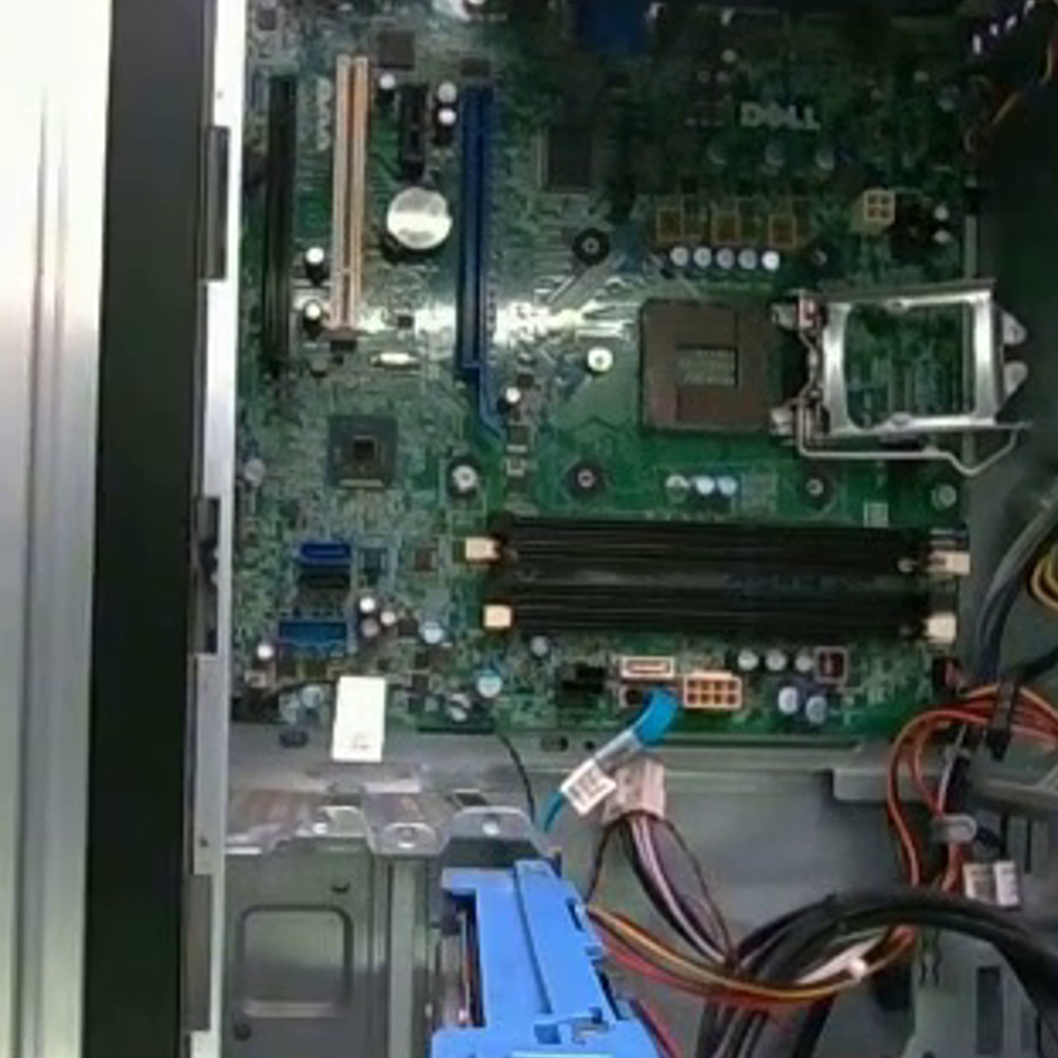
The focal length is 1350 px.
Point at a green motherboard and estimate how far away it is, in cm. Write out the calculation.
Position in the image: (539, 263)
Opposite edges: (592, 728), (612, 55)
Apparent span = sqrt((612 - 592)**2 + (728 - 55)**2) = 673 px
Actual span ~ 21.8 cm
Depth = focal length * actual span / apparent span = 1350 * 21.8 / 673 = 43.7 cm
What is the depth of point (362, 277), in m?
0.43
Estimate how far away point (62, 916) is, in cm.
43.4
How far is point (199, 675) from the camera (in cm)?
27.2
